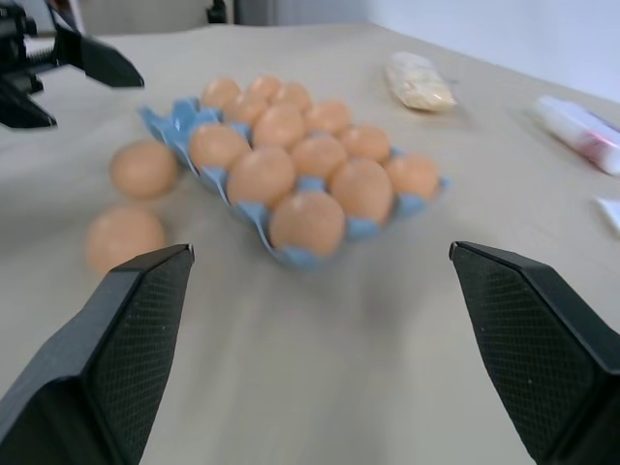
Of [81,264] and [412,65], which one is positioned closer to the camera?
[81,264]

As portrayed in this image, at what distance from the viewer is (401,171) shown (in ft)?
0.846

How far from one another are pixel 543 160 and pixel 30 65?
1.431 feet

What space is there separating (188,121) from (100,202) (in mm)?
107

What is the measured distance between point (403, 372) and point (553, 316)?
12.6cm

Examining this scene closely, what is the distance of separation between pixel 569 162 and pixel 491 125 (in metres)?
0.095

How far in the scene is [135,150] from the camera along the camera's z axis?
0.266 metres

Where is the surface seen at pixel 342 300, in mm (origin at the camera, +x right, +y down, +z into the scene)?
(20, 39, 215)

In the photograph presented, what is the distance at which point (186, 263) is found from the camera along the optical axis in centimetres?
10.0

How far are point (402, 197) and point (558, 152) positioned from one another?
248mm

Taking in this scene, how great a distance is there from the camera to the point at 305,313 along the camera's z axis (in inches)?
8.14

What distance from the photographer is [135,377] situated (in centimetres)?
6.7

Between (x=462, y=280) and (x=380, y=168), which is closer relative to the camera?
(x=462, y=280)

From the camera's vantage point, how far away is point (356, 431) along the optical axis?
0.155m

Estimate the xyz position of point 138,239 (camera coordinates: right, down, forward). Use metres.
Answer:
(-0.094, 0.005, 0.215)

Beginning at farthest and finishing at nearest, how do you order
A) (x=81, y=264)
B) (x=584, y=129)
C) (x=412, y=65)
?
1. (x=412, y=65)
2. (x=584, y=129)
3. (x=81, y=264)

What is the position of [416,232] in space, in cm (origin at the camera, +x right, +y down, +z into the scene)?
(7.8, 0.1, 27.3)

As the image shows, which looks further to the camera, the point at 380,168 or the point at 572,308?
the point at 380,168

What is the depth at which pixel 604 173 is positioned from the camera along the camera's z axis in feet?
1.171

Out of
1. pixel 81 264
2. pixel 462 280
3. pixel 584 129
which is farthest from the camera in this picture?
pixel 584 129

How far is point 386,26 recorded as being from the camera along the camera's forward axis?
0.859 m

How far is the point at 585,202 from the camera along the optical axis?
12.22 inches

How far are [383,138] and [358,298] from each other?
0.130m
